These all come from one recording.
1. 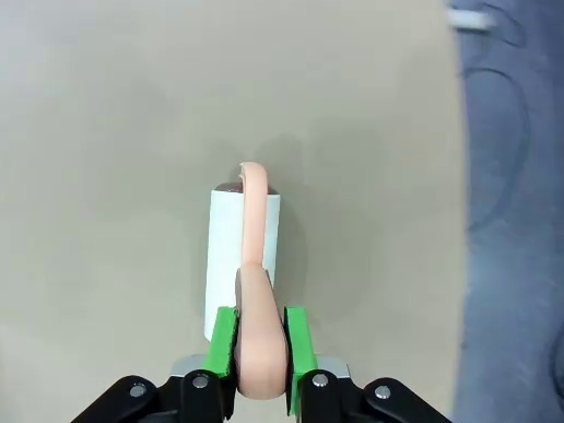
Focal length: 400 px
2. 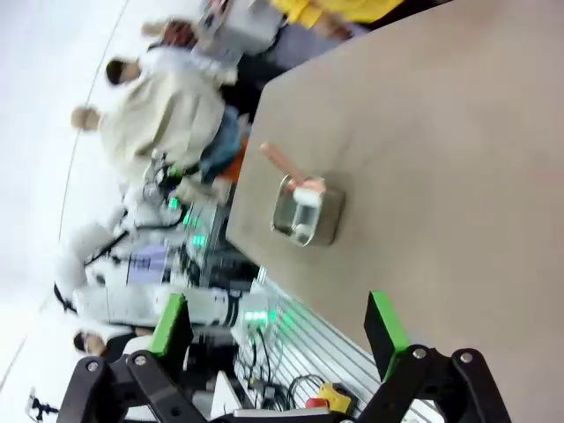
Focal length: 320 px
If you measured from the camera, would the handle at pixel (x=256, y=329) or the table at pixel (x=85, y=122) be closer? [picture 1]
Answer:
The handle.
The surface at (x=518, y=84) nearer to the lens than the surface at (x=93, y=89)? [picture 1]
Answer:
Nope.
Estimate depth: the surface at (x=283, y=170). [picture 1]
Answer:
28.2 centimeters.
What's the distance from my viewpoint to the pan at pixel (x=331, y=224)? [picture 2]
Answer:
57.3 centimeters.
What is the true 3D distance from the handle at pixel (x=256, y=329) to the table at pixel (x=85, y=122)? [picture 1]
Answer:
25.2 centimeters.
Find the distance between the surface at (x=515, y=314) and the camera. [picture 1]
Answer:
91.3 centimeters.
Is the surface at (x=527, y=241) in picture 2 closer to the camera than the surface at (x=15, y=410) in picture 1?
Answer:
Yep.
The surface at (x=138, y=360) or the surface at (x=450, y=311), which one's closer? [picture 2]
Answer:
The surface at (x=138, y=360).
